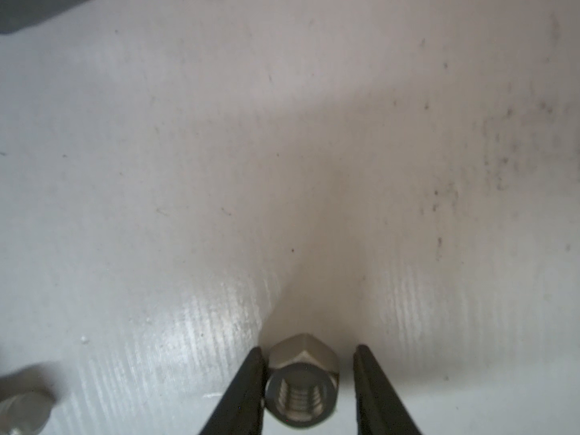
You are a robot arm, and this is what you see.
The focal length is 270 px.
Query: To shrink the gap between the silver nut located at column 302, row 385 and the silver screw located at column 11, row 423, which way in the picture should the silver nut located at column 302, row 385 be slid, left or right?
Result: Left.
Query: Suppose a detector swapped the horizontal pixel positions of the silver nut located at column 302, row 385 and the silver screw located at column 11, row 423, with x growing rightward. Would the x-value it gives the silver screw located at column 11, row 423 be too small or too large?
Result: Too large.
